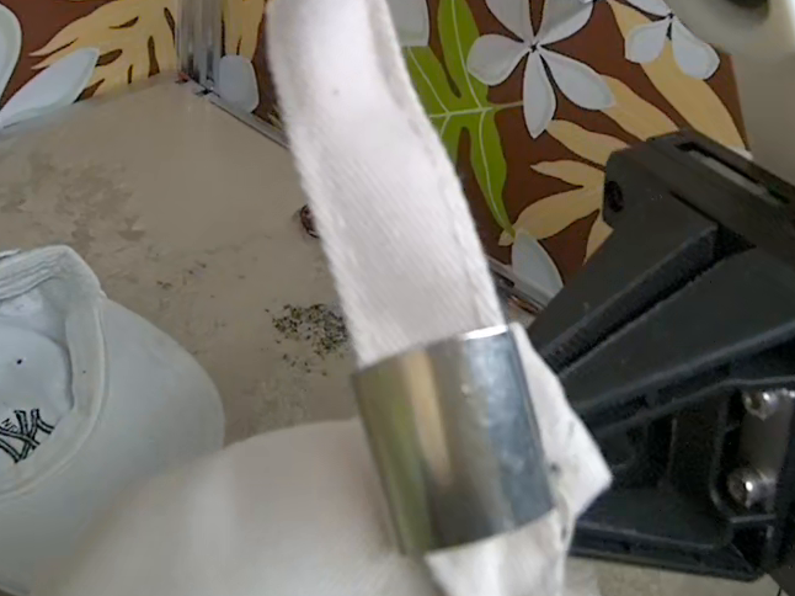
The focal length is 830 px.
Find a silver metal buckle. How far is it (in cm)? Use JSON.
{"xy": [451, 443], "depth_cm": 8.7}
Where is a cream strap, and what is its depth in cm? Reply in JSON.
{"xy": [388, 168], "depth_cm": 8.9}
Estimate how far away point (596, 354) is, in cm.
15.2
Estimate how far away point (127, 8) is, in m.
0.833
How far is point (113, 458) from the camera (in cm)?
48.1
